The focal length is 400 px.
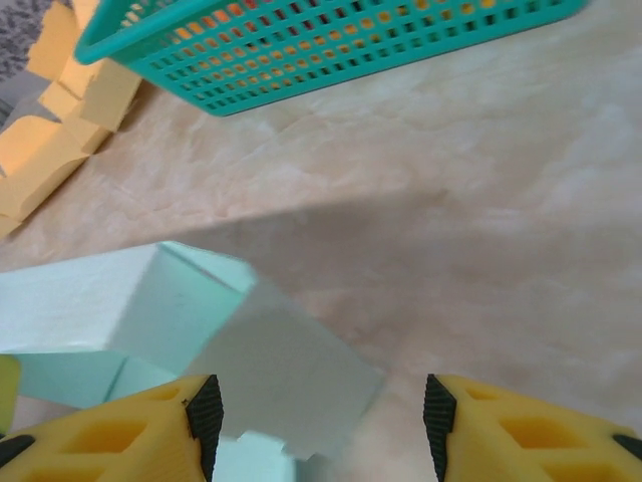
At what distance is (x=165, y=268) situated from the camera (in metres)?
0.129

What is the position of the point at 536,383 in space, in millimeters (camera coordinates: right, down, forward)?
(83, 53, 151)

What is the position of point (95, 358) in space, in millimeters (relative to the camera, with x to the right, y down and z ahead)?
(-138, 70, 239)

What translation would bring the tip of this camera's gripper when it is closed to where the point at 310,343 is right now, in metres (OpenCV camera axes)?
(-0.004, -0.001, 0.046)

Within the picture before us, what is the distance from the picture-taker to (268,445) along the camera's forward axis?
19.0 cm

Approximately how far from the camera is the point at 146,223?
32.6 cm

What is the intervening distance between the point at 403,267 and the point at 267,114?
0.183 m

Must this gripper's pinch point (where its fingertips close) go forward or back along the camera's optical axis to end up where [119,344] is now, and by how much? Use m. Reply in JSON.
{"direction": "forward", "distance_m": 0.021}

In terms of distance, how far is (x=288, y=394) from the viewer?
139 mm

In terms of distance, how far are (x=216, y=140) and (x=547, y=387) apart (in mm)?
291

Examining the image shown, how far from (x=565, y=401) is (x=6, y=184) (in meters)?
0.622

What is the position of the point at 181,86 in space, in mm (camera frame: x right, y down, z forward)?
(-106, -120, 298)

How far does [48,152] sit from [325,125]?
0.415 metres

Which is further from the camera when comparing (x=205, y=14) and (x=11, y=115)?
(x=11, y=115)

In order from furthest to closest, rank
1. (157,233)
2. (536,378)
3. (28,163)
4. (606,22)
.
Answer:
(28,163), (157,233), (606,22), (536,378)

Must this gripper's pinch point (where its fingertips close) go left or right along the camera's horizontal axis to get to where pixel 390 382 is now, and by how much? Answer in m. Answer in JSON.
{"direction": "right", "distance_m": 0.031}

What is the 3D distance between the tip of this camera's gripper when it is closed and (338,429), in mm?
88

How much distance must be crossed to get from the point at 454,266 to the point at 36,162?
1.767ft

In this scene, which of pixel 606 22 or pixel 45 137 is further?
pixel 45 137

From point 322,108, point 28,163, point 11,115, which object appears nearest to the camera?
point 322,108

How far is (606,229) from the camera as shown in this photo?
16.4 cm

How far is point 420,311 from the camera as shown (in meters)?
0.185

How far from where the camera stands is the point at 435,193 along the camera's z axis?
0.210 m

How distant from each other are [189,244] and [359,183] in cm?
13.5

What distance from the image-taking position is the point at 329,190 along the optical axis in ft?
0.810

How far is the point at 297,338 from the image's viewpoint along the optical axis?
0.134m

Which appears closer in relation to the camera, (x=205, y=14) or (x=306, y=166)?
(x=205, y=14)
